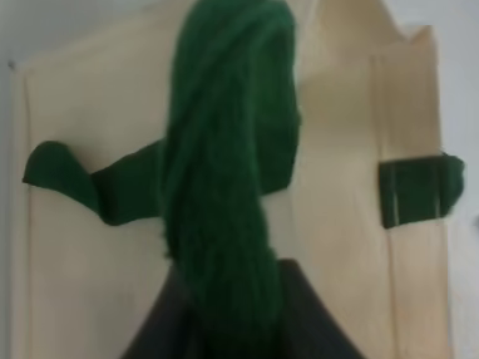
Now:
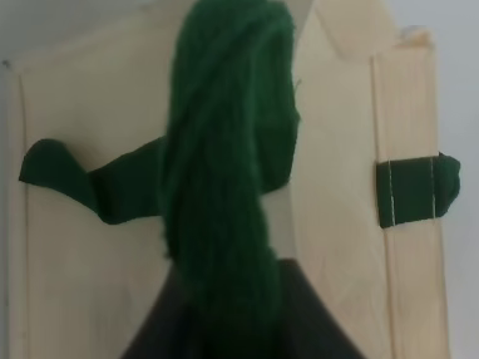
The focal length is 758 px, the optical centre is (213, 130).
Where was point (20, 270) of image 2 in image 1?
[22, 272]
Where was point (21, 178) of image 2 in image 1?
[25, 180]
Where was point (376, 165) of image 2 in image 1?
[379, 164]
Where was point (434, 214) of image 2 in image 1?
[438, 214]
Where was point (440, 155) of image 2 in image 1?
[444, 154]
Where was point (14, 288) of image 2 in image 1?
[16, 290]
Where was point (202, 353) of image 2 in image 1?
on the gripper
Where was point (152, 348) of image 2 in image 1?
on the gripper
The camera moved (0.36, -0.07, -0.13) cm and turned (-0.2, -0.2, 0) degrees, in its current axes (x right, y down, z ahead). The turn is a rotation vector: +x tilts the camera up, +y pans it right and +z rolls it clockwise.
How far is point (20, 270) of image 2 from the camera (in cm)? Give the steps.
In image 1: (22, 272)
Lens distortion: small
With the camera's turn undone = (22, 272) rotated by (0.2, 0.2, 0) degrees = (25, 269)
Shift in x = 25 − 20 = 5 px, too small to triangulate
Depth by eye ≈ 44.6 cm
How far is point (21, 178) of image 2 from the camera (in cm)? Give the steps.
In image 1: (25, 180)
Lens distortion: small
With the camera's turn undone = (25, 180) rotated by (0.2, 0.2, 0) degrees = (28, 177)
Shift in x = 28 − 21 = 7 px, too small to triangulate
Depth by eye ≈ 45.5 cm
